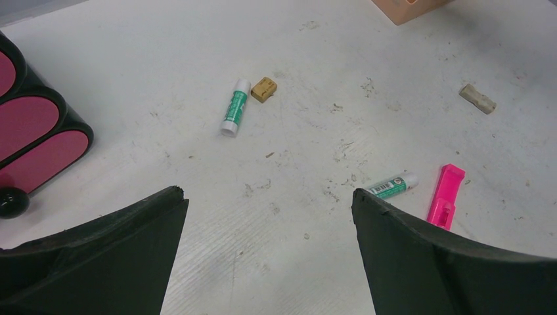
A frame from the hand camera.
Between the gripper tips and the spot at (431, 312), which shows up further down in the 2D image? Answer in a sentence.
The spot at (431, 312) is further down in the 2D image.

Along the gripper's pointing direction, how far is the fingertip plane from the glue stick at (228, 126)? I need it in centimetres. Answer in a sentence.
The fingertips would draw level with the glue stick at (228, 126) after a forward move of 17 centimetres.

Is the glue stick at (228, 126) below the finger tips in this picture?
No.

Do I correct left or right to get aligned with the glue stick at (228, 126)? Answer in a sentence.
Compared with the jaws, the glue stick at (228, 126) is off to the left.

